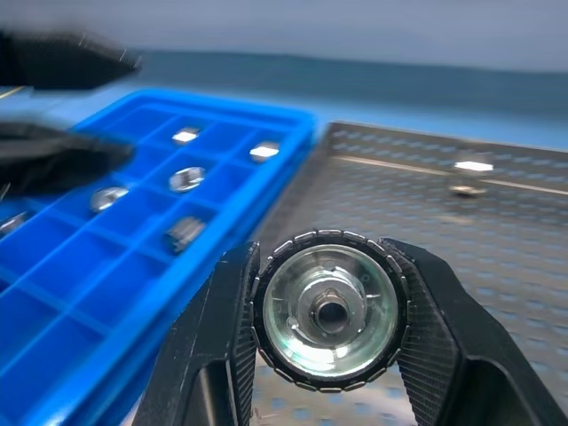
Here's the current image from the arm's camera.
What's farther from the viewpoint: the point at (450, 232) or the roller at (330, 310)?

point at (450, 232)

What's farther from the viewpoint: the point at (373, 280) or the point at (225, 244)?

point at (225, 244)

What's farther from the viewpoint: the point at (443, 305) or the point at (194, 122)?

point at (194, 122)

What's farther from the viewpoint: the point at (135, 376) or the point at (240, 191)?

point at (240, 191)

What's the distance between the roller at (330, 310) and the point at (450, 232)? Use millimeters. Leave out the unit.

249

